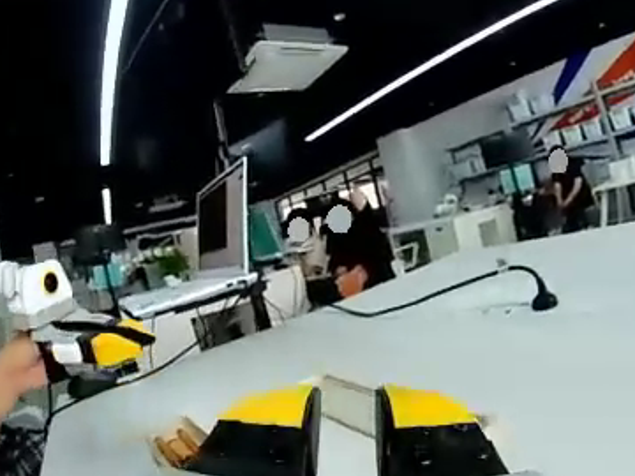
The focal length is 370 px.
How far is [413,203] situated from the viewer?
5.529m

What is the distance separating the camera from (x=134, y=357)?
0.301 metres

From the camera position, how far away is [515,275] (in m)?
0.630

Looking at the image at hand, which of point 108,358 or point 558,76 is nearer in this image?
point 108,358

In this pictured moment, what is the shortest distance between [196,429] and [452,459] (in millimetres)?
314

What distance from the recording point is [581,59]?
143.81 inches

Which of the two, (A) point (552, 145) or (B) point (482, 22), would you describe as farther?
(A) point (552, 145)

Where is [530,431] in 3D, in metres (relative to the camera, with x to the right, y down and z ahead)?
(0.141, 0.136, 0.200)

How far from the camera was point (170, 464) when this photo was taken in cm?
26.3

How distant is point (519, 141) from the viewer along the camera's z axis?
343.7 cm

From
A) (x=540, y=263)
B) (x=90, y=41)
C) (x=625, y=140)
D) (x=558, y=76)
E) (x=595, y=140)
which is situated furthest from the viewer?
(x=558, y=76)

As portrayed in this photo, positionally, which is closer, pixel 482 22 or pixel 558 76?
pixel 482 22

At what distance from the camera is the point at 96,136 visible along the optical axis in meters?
3.743

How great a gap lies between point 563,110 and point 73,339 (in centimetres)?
536.9

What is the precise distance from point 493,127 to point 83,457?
570.1 centimetres

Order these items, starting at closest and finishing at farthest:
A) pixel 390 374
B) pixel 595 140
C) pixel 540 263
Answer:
pixel 390 374, pixel 540 263, pixel 595 140

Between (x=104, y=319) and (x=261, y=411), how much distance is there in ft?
1.137

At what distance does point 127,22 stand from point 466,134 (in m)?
4.844

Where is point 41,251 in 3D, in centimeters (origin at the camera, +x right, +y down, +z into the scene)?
(-433.6, 26.6, 464.5)

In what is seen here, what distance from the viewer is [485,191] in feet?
16.581

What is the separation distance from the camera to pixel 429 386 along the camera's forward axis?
0.327m

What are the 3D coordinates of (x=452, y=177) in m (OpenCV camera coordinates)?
(2.080, -0.937, 5.441)

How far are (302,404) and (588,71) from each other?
5.480 metres
